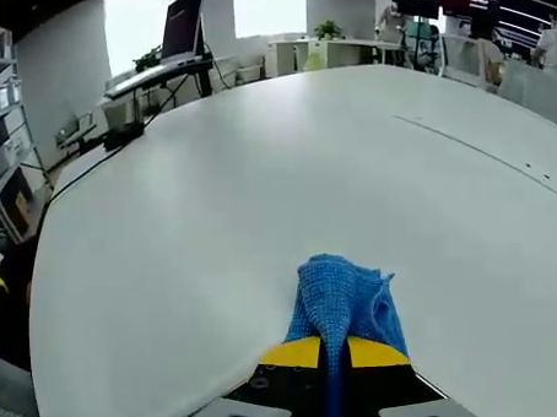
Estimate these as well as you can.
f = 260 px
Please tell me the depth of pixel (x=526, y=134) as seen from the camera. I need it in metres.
I'd say 0.335 m.
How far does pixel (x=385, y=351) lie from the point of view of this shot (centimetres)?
Roughly 8.0 cm from the viewpoint.
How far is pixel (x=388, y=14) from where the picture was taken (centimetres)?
It's about 316.2 cm away.
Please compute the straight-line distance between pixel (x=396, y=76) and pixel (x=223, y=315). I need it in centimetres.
84.8 cm
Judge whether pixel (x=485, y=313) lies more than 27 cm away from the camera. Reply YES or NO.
NO
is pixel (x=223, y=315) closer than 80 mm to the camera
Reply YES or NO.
NO
